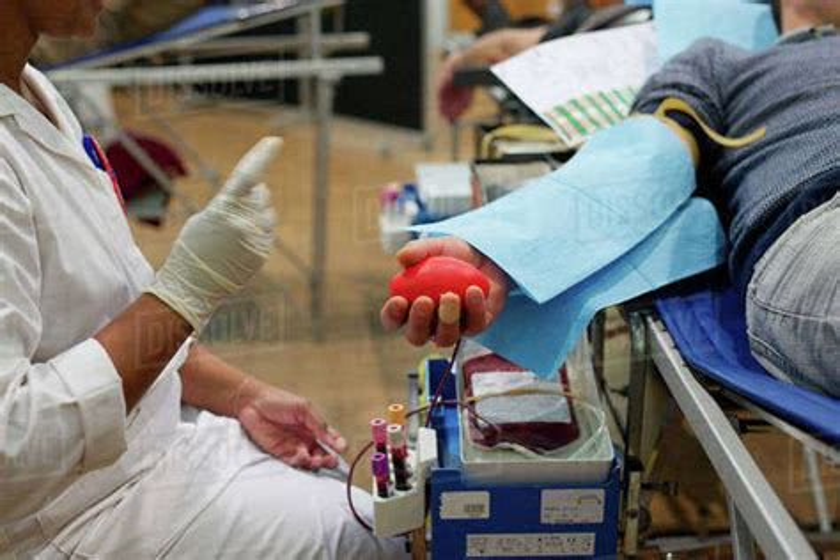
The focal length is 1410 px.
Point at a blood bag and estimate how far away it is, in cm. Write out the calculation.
Pixel: (518, 406)
Opposite edges: (465, 381), (578, 435)
Size in pixels = √((578 - 465)² + (435 - 381)²) = 125 px
Real size ≈ 11.8 cm
Depth = focal length · real size / size in pixels = 1410 · 11.8 / 125 = 133.1 cm
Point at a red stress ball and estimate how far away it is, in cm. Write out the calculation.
Pixel: (438, 279)
Opposite edges: (390, 284), (486, 277)
Size in pixels = √((486 - 390)² + (284 - 277)²) = 96 px
Real size ≈ 8.1 cm
Depth = focal length · real size / size in pixels = 1410 · 8.1 / 96 = 119.0 cm
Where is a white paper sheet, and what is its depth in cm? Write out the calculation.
Pixel: (583, 78)
Opposite edges: (520, 98), (658, 55)
Size in pixels = √((658 - 520)² + (98 - 55)²) = 145 px
Real size ≈ 18.1 cm
Depth = focal length · real size / size in pixels = 1410 · 18.1 / 145 = 176.0 cm
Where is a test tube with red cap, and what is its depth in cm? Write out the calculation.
Pixel: (399, 456)
Opposite edges: (394, 424), (403, 490)
Size in pixels = √((403 - 394)² + (490 - 424)²) = 67 px
Real size ≈ 5.9 cm
Depth = focal length · real size / size in pixels = 1410 · 5.9 / 67 = 124.2 cm
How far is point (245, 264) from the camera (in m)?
1.203
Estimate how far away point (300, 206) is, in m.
2.361
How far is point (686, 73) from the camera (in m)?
1.515
